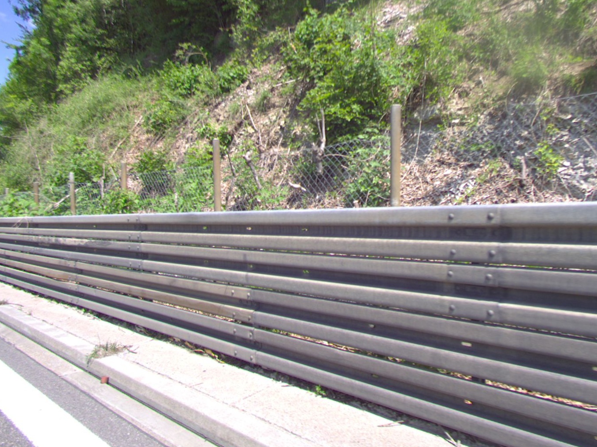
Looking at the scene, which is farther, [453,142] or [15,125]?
[15,125]

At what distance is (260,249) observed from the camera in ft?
11.9

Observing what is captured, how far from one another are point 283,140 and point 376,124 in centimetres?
234

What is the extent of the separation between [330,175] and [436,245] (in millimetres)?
4942

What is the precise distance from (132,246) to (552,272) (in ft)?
14.3

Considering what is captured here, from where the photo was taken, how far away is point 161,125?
12969 millimetres

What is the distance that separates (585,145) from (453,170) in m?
1.54

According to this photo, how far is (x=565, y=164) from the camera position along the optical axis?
4.87 metres

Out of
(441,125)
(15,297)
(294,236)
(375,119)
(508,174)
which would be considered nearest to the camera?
(294,236)

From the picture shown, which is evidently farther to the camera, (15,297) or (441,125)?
(15,297)

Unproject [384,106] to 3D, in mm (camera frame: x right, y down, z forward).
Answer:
(666, -874, 3317)

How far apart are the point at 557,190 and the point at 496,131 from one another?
3.81 feet

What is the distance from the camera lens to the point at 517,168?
5.34 meters

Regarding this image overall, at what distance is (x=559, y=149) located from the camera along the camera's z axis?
4966mm

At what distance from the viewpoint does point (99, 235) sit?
5.75 m

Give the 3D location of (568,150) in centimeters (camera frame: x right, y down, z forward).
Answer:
(312, -82, 492)

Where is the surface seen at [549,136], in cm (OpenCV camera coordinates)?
(296, -100, 502)

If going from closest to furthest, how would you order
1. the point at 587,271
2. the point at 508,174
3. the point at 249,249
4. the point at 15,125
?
the point at 587,271 < the point at 249,249 < the point at 508,174 < the point at 15,125

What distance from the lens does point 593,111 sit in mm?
4694

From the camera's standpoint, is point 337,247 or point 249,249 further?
point 249,249

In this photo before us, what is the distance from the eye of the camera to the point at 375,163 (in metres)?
6.12

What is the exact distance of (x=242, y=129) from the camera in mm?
9794

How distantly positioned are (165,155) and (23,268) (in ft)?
14.9
